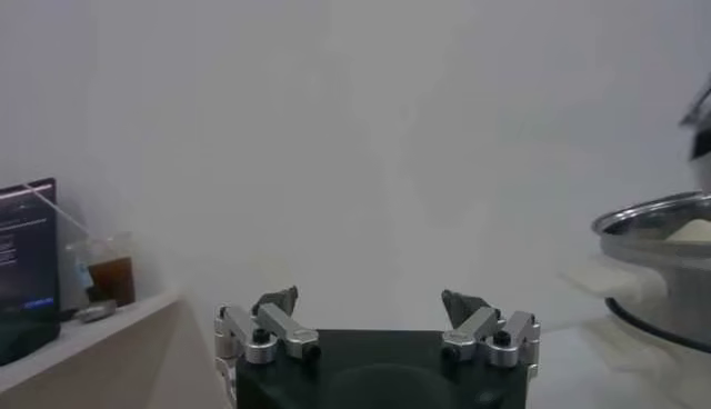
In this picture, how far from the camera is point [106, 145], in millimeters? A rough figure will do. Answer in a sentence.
The picture puts point [106, 145] at a depth of 682 millimeters.

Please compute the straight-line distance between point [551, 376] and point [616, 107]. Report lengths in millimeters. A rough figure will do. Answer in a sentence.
A string stretched from point [551, 376] to point [616, 107] would measure 443 millimeters.

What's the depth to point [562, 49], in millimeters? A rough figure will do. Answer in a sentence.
The camera sees point [562, 49] at a depth of 607 millimeters.

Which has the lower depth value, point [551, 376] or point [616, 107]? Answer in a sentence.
In this photo, of point [551, 376] and point [616, 107], the one closer to the camera is point [551, 376].

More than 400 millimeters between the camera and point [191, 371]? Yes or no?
yes

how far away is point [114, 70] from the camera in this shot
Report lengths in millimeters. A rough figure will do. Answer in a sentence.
Point [114, 70] has a depth from the camera of 675 millimeters.

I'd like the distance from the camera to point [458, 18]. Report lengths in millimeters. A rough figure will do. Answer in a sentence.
The depth of point [458, 18] is 621 millimeters.

